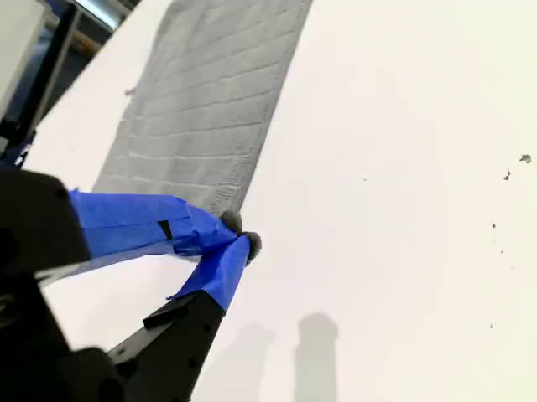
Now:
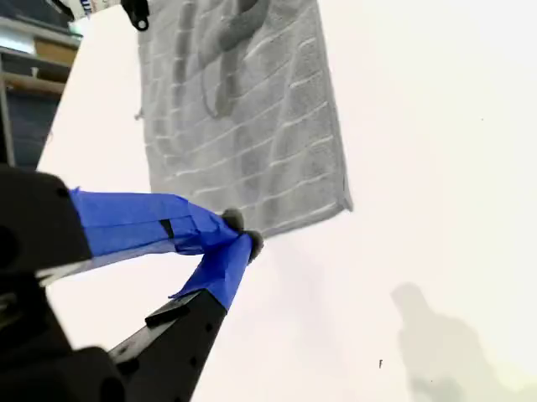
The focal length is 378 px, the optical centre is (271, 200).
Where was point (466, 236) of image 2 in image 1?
[306, 279]
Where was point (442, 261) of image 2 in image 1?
[277, 298]
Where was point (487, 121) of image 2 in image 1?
[365, 174]
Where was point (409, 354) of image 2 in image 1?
[212, 385]
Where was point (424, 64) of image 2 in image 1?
[342, 106]
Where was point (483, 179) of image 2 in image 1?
[340, 228]
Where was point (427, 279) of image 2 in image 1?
[259, 312]
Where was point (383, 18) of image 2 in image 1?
[329, 57]
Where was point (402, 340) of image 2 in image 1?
[213, 368]
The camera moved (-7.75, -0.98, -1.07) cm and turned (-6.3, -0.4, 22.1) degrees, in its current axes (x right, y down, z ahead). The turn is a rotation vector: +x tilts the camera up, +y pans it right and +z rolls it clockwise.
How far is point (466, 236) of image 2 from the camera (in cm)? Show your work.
Match in image 1: (306, 279)
Lens distortion: small
With the camera's turn undone = (306, 279) rotated by (6.3, 0.4, -22.1) degrees = (327, 218)
Disparity in x = 327 - 466 = -139 px
Pixels from centre = 327 - 271 = 56 px
Depth = (focal length * move right - pixels from centre * move ahead) / disparity = (378 * (-7.75) - 56 * (-1.07)) / (-139) = (-2929.5 - (-59.92)) / (-139) = -2869.58 / (-139) = 20.6 cm
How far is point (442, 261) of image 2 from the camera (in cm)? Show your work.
Match in image 1: (277, 298)
Lens distortion: small
With the camera's turn undone = (277, 298) rotated by (6.3, 0.4, -22.1) degrees = (307, 246)
Disparity in x = 307 - 442 = -135 px
Pixels from centre = 307 - 271 = 36 px
Depth = (focal length * move right - pixels from centre * move ahead) / disparity = (378 * (-7.75) - 36 * (-1.07)) / (-135) = (-2929.5 - (-38.52)) / (-135) = -2890.98 / (-135) = 21.4 cm
